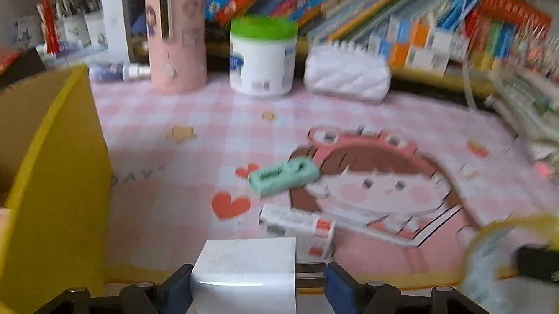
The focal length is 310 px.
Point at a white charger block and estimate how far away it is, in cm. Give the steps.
Pixel: (239, 278)
Edge pixels: (190, 279), (294, 277)
Size in the image = sqrt((294 - 190)**2 + (279 - 277)**2) = 104 px
Actual size ~ 4.5 cm
Depth = focal length * actual size / size in the image = 310 * 4.5 / 104 = 13.4 cm
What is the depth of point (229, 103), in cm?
39.8
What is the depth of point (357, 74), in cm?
39.5
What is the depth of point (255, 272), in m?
0.129
